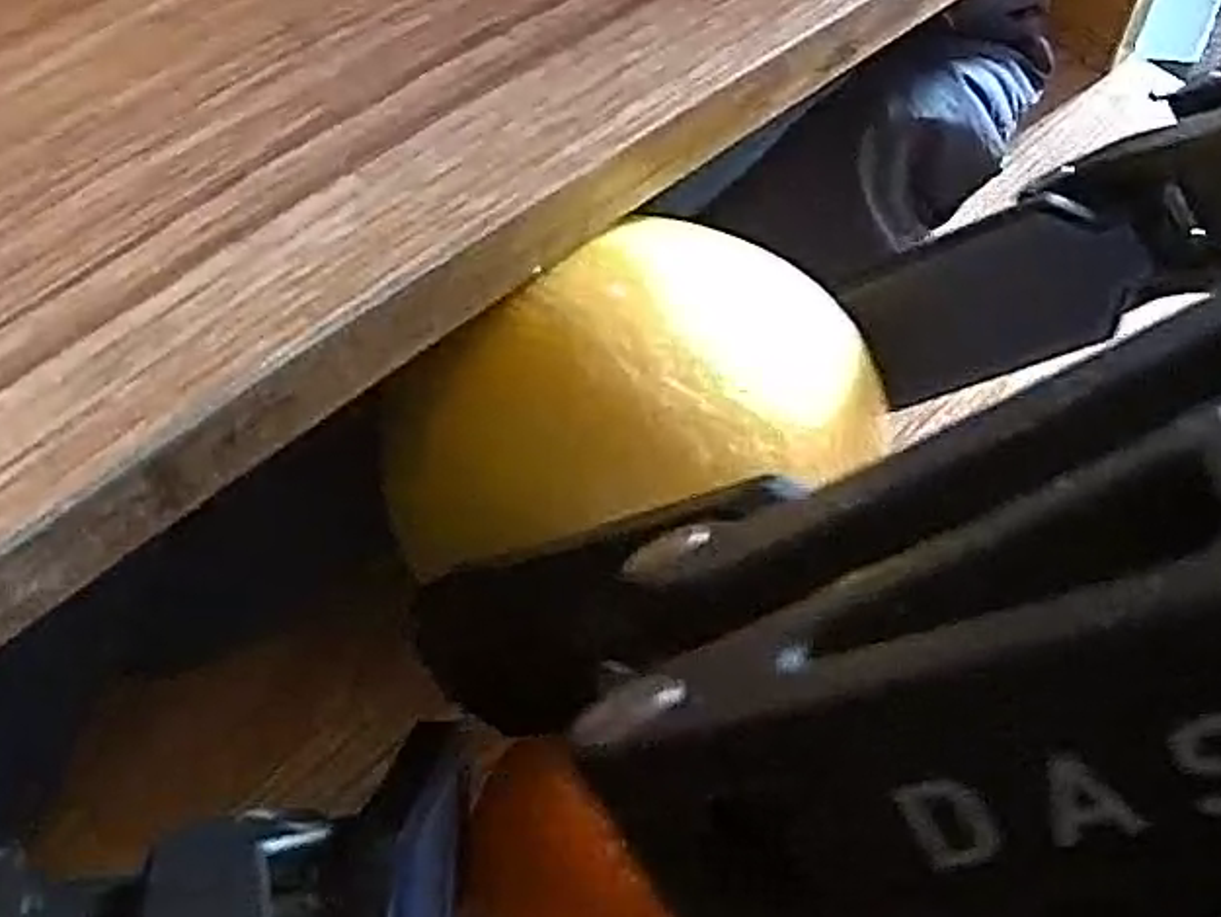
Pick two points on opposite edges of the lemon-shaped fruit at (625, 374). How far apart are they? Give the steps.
Actual size ~ 5.4 cm
Edges: (382, 433), (851, 321)
Size in the image = sqrt((851 - 382)**2 + (433 - 321)**2) = 482 px
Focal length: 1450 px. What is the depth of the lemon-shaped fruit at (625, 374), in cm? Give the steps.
Depth = focal length * actual size / size in the image = 1450 * 5.4 / 482 = 16.2 cm
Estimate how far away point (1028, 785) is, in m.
0.069
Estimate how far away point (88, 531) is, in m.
0.116
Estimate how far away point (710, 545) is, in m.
0.110
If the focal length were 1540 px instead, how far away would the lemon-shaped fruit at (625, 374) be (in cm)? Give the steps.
Depth = focal length * actual size / size in the image = 1540 * 5.4 / 482 = 17.3 cm
